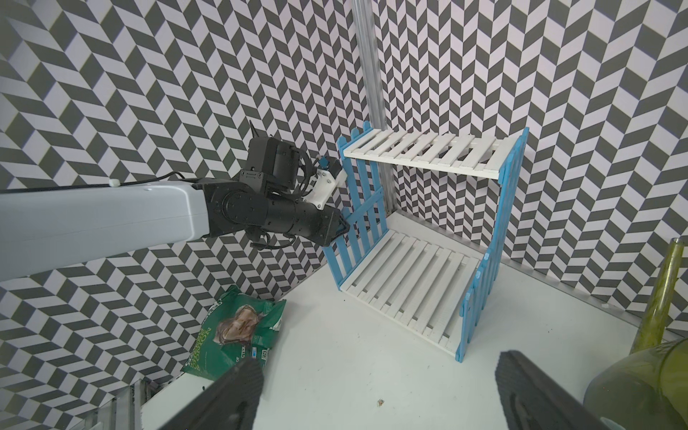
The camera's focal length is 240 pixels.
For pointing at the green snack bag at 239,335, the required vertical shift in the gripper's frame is down.
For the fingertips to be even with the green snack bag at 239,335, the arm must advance 9.7 inches.
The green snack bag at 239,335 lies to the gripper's left.
